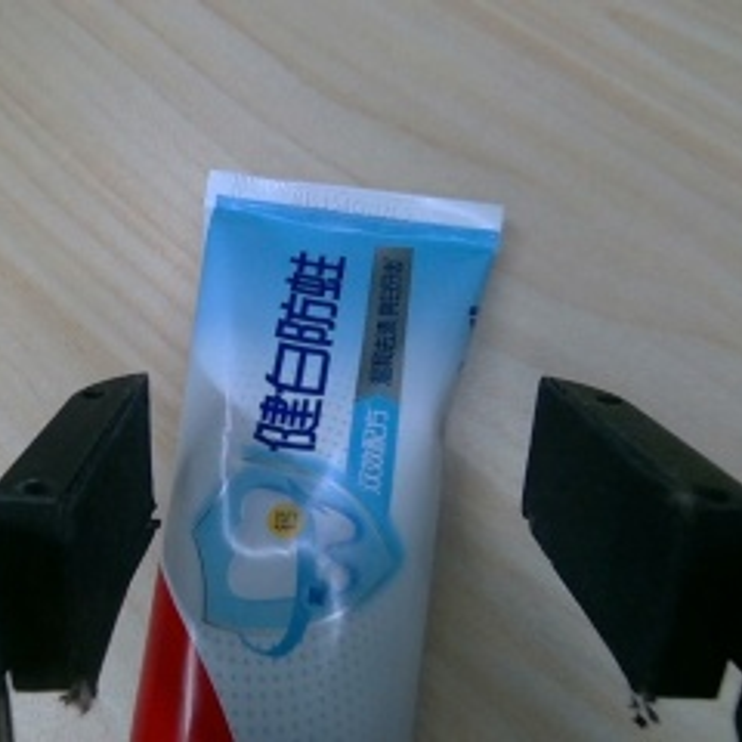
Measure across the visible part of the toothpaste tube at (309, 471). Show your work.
Physical size ≈ 4.3 cm
Endpoints: (180, 454), (438, 489)
Apparent size = √((438 - 180)² + (489 - 454)²) = 260 px
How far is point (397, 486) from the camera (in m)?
0.107
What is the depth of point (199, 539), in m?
0.103
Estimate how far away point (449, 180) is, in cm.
14.5
